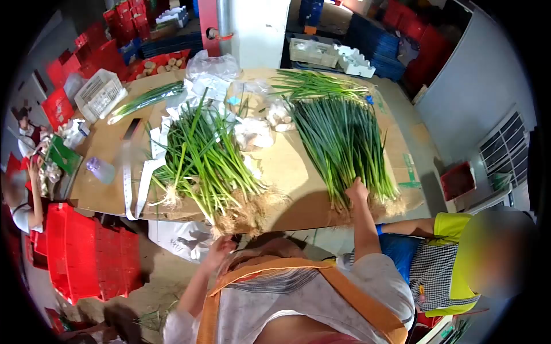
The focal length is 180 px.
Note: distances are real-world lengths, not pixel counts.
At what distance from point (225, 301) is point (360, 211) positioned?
1.552ft

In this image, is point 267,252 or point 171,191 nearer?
point 267,252

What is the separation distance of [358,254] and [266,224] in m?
0.366

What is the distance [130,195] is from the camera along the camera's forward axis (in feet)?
2.009

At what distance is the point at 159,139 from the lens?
763 mm

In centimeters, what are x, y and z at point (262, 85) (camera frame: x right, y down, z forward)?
(-5.1, -50.1, 95.9)

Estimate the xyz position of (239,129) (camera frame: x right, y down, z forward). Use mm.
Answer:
(-143, -189, 785)

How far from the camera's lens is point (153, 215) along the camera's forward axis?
2.074 feet

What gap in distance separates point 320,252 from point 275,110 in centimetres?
120.9

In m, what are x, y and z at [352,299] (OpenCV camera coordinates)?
(0.116, 0.186, 0.184)

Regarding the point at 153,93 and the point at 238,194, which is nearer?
the point at 238,194

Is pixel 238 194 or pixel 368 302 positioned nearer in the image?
pixel 368 302

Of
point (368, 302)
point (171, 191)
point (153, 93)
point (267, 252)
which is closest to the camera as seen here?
point (368, 302)

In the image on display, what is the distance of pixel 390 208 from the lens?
67.3cm

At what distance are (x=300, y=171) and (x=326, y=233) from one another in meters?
1.179

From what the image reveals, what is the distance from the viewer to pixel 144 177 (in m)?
0.650

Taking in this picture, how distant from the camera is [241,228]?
63.8cm

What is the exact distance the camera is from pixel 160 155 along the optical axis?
0.701 meters

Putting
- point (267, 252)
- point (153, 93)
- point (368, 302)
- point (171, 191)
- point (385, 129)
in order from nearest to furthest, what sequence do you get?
point (368, 302) < point (267, 252) < point (171, 191) < point (153, 93) < point (385, 129)

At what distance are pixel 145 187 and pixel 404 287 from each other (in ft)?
3.001

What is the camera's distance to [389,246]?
0.621m

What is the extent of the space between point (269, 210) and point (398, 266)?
0.583 metres

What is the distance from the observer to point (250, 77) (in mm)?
1041
